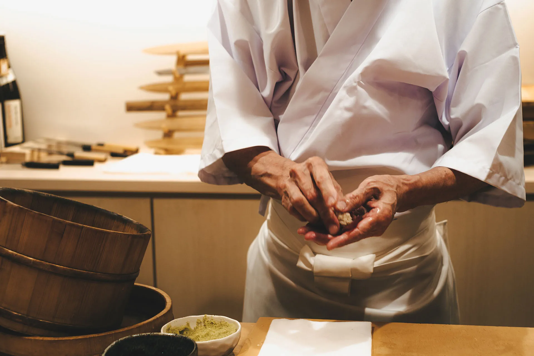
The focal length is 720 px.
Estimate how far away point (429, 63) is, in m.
1.156
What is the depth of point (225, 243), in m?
1.887
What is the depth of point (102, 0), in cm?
218.7
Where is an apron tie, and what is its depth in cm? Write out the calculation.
Position in the image: (335, 269)
Opposite edges: (297, 264), (371, 274)
Span in the image = √((371 − 297)² + (274 − 264)²) = 75 px
Real span ≈ 12.5 cm
Depth = focal length × real span / span in the image = 720 × 12.5 / 75 = 120.0 cm
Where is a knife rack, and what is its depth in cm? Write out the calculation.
Position in the image: (179, 98)
Opposite edges: (168, 153), (189, 43)
Span in the image = √((189 − 168)² + (153 − 43)²) = 112 px
Real span ≈ 32.6 cm
Depth = focal length × real span / span in the image = 720 × 32.6 / 112 = 209.6 cm
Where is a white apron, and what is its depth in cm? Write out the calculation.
Position in the image: (352, 272)
Opposite edges: (247, 271), (453, 272)
Span in the image = √((453 − 247)² + (272 − 271)²) = 206 px
Real span ≈ 35.4 cm
Depth = focal length × real span / span in the image = 720 × 35.4 / 206 = 123.7 cm
